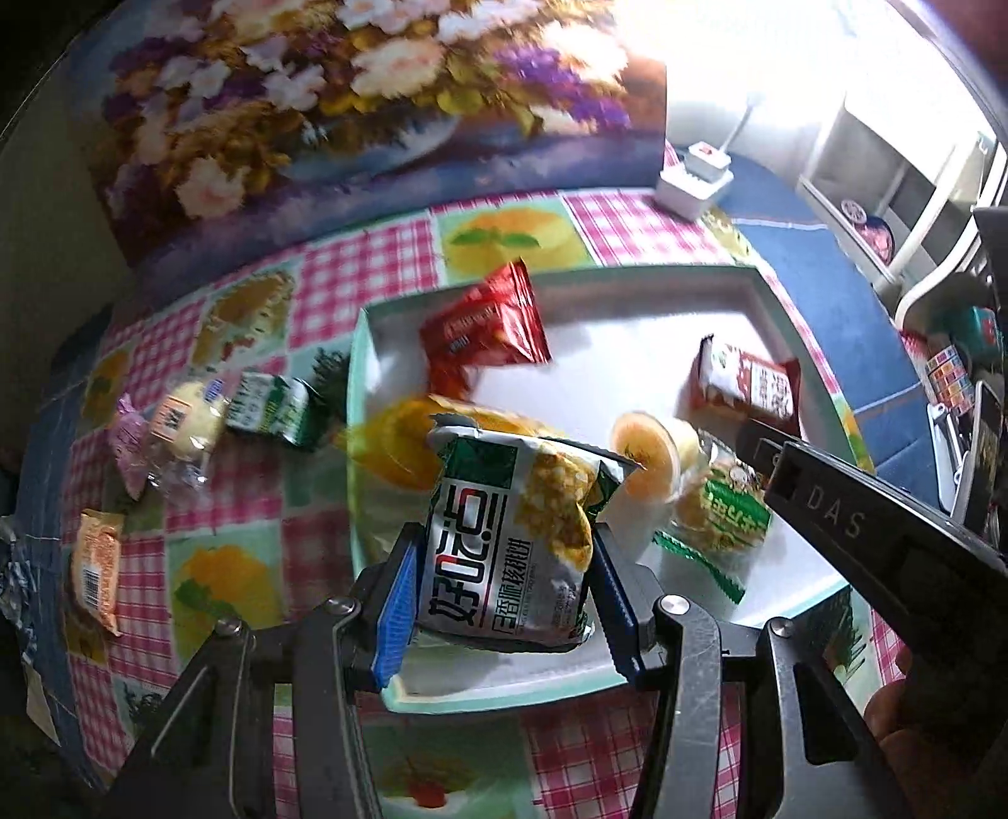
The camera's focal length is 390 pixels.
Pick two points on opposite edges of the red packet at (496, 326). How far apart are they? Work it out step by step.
True size ~ 6.4 cm
Endpoints: (427, 359), (537, 308)
Size in the image = sqrt((537 - 427)**2 + (359 - 308)**2) = 121 px
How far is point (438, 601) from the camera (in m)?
0.10
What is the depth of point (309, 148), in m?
0.24
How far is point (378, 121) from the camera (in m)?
0.24
